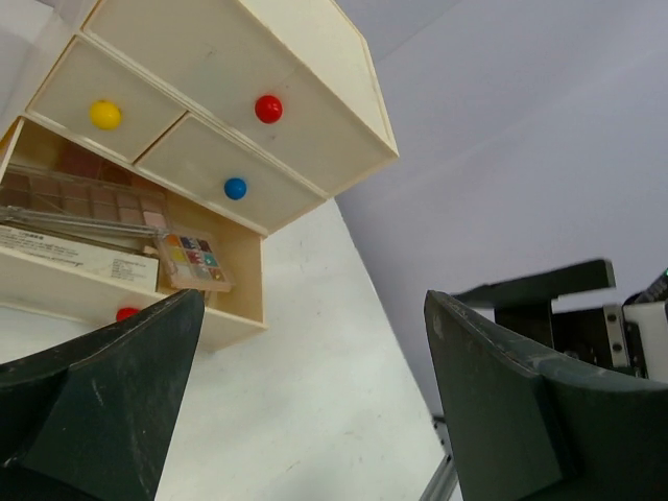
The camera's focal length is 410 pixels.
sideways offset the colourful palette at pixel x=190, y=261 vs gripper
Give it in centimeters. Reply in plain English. Compared with the fingertips, the colourful palette at pixel x=190, y=261 sits off to the side by 12.5 cm to the left.
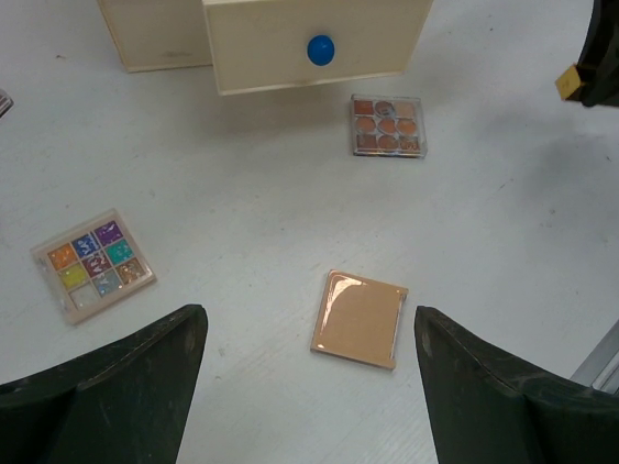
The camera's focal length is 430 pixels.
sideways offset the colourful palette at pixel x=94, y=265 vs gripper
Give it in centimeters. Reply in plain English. Compared with the fingertips, the colourful palette at pixel x=94, y=265 sits off to the side by 17.8 cm to the left.
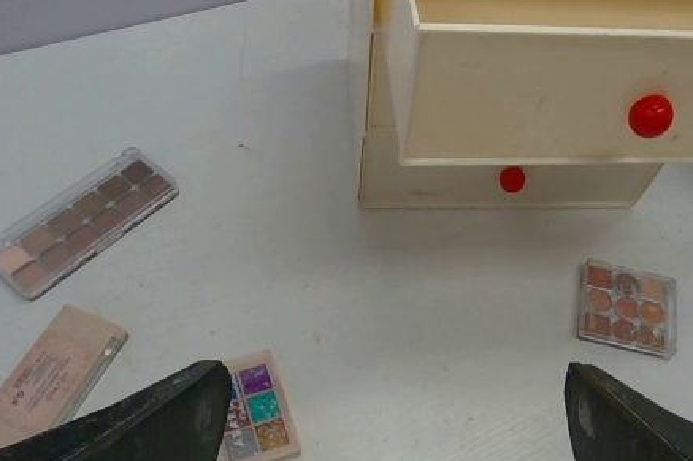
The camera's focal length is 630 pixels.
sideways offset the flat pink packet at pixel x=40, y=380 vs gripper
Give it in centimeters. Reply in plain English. Compared with the fingertips, the flat pink packet at pixel x=40, y=380 sits off to the side by 22.5 cm to the left.
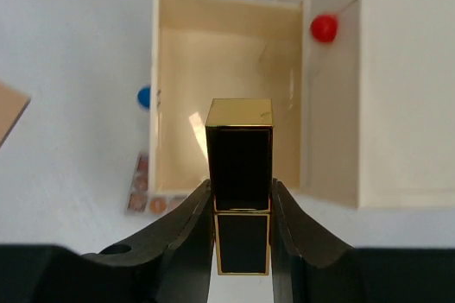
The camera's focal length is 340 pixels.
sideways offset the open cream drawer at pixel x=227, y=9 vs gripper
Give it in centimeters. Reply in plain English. Compared with the fingertips, the open cream drawer at pixel x=227, y=9 sits off to the side by 2.0 cm to the left.
